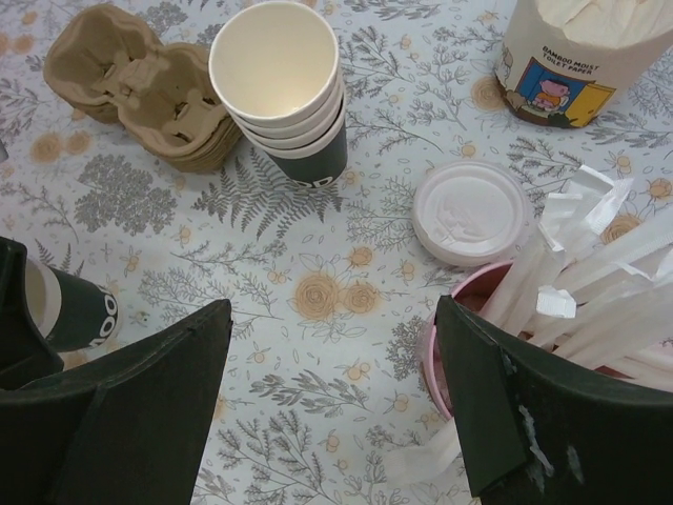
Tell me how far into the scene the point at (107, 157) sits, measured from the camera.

The point at (107, 157) sits about 45.7 centimeters away.

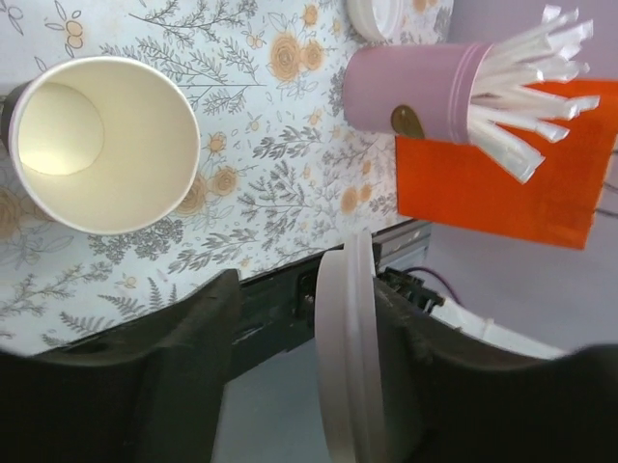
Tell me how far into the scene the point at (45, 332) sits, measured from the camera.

The point at (45, 332) sits about 28.6 centimeters away.

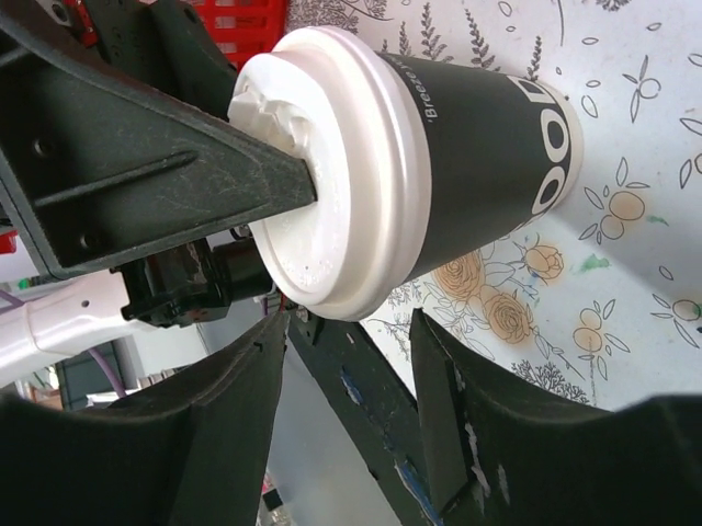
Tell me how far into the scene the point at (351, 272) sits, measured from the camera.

The point at (351, 272) sits about 11.4 centimeters away.

